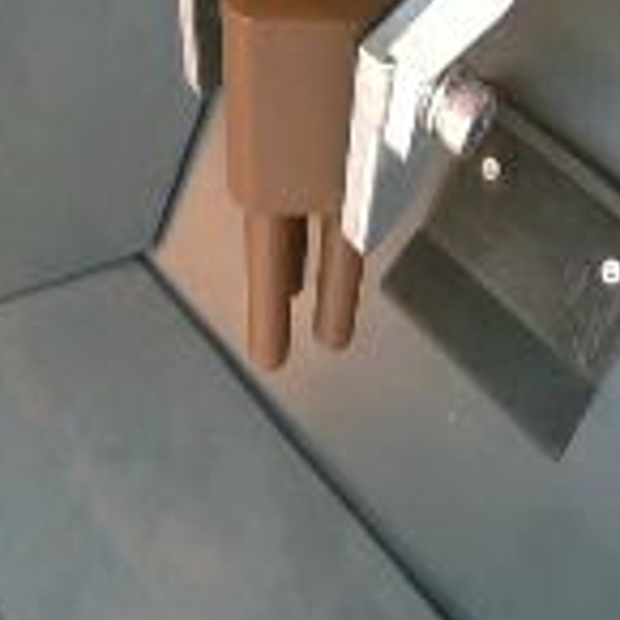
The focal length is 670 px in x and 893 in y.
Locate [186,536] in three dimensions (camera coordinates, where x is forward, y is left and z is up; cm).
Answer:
(45.2, 8.4, -11.4)

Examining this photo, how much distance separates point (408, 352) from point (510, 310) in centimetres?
7.0

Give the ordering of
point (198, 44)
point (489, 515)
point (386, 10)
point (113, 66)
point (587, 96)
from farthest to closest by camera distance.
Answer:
point (113, 66) > point (489, 515) > point (587, 96) > point (198, 44) > point (386, 10)

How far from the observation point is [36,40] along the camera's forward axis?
434 mm

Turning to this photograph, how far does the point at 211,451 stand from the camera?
47.1 cm

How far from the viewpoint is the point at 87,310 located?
51.0 cm

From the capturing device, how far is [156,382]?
489 millimetres

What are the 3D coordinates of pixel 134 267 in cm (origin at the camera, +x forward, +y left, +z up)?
(52.1, 13.9, 2.6)

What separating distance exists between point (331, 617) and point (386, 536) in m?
0.055

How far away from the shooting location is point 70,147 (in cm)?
47.0

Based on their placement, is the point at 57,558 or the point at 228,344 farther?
the point at 228,344

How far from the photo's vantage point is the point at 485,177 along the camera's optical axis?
0.382m

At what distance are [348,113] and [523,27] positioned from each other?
29.2 centimetres

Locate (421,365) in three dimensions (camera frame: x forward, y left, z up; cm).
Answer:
(42.9, -6.9, -2.6)

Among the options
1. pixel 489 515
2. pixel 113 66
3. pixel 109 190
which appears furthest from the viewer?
pixel 109 190

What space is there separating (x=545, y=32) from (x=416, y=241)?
0.369 feet

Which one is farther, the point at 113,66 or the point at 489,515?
the point at 113,66

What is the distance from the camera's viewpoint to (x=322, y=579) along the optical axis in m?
0.443

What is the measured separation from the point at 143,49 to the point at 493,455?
30.4cm

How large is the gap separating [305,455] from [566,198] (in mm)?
217

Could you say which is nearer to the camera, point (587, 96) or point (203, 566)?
point (587, 96)

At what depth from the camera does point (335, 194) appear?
0.435 feet

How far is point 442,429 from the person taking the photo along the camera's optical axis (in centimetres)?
42.8
